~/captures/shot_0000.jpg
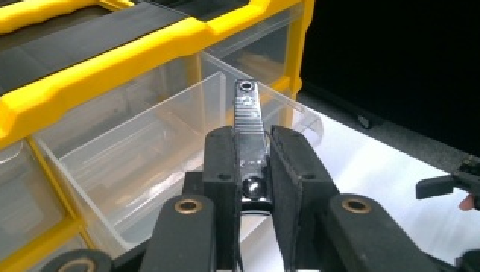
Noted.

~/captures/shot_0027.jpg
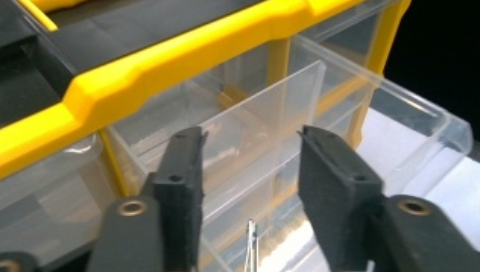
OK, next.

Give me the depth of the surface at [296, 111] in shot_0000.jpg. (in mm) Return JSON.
{"value_mm": 190}
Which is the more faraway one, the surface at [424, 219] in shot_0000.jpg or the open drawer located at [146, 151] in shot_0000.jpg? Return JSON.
{"value": "surface at [424, 219] in shot_0000.jpg"}
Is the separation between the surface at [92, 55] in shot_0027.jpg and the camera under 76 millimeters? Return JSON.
{"value": false}
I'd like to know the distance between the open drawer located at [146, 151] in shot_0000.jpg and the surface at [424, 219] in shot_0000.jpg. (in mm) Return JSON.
{"value_mm": 434}
